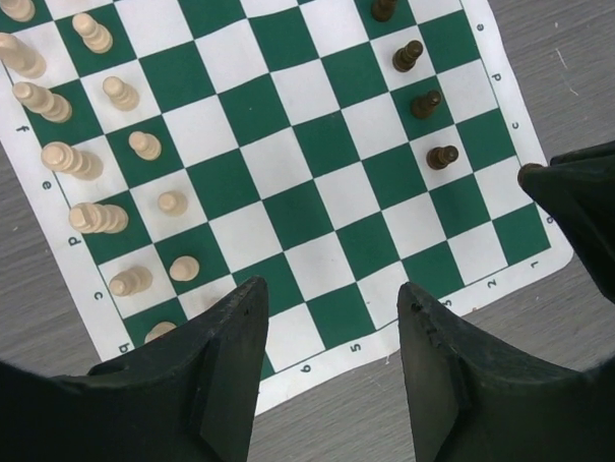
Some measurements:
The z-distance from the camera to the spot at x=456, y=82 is 30.6 cm.
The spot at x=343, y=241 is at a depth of 29.9 cm.
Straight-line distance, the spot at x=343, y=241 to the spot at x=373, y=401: 11.5 cm.
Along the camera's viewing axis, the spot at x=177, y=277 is 28.2 cm out.
